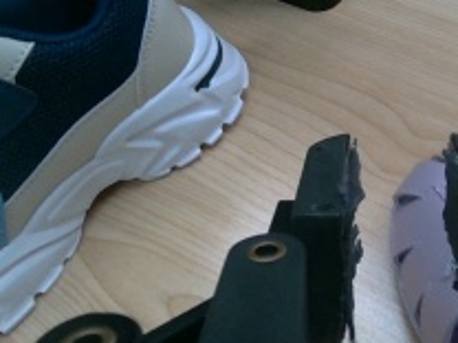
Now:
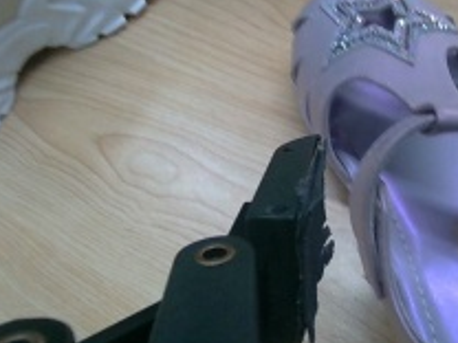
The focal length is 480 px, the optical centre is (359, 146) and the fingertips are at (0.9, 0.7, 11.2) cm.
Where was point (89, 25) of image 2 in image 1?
[163, 158]
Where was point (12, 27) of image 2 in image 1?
[87, 168]
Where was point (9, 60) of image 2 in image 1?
[80, 201]
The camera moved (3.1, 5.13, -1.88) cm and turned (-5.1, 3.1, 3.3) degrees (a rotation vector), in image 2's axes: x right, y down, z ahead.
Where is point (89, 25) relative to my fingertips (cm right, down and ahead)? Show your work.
In image 1: (163, 158)
Lens distortion: small
With the camera's turn undone = (163, 158) rotated by (5.1, -3.1, -3.3) degrees = (132, 127)
Disparity in y = 127 - 25 = 102 px
Pixels from centre = 127 - 146 = -19 px
Depth = (focal length * move down - pixels from centre * move ahead) / disparity = (480 * 5.13 - (-19) * (-1.88)) / 102 = (2462.4 - 35.72) / 102 = 2426.68 / 102 = 23.8 cm
Right of the camera ~ -13.6 cm
Down from the camera ~ -6.0 cm
Offset = (right, down, depth) - fingertips = (-13.6, -6.0, 23.8) - (0.9, 0.7, 11.2) = (-14.5, -6.7, 12.6) cm
Would the fingertips close on that exact spot? no
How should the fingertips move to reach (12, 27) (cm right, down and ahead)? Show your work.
In image 1: (87, 168)
Lens distortion: small
With the camera's turn undone = (87, 168) rotated by (5.1, -3.1, -3.3) degrees = (53, 142)
Disparity in y = 142 - 27 = 115 px
Pixels from centre = 142 - 146 = -4 px
Depth = (focal length * move down - pixels from centre * move ahead) / disparity = (480 * 5.13 - (-4) * (-1.88)) / 115 = (2462.4 - 7.52) / 115 = 2454.88 / 115 = 21.3 cm
Right of the camera ~ -15.6 cm
Down from the camera ~ -5.3 cm
Offset = (right, down, depth) - fingertips = (-15.6, -5.3, 21.3) - (0.9, 0.7, 11.2) = (-16.5, -6.0, 10.1) cm
Would the fingertips close on that exact spot? no
